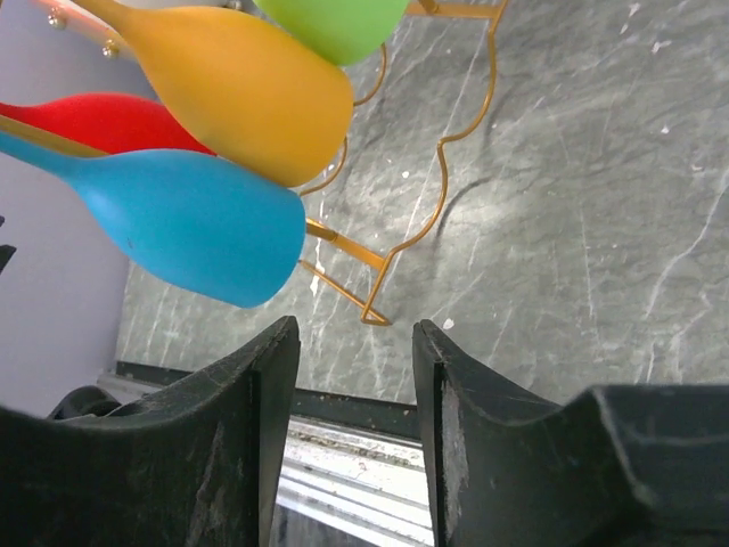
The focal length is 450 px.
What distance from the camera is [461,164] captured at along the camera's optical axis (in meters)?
0.415

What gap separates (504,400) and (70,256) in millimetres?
908

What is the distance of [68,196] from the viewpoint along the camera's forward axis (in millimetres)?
794

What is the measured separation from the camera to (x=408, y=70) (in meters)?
0.479

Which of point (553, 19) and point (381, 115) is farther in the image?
point (381, 115)

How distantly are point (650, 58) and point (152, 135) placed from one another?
0.371 m

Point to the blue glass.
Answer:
(183,222)

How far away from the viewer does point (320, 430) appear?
466 millimetres

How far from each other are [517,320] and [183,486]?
1.075 ft

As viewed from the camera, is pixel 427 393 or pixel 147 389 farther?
pixel 147 389

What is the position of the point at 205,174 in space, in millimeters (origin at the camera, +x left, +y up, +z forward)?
(88, 50, 233)

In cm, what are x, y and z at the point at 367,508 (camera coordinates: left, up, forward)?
(0.5, -21.9, 41.0)

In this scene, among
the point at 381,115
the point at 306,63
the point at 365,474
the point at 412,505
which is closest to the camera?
the point at 306,63

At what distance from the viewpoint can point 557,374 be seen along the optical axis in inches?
13.00

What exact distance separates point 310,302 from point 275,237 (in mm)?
261

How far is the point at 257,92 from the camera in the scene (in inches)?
8.96

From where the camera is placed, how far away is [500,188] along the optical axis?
1.268 feet

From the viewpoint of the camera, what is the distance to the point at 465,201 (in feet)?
1.331
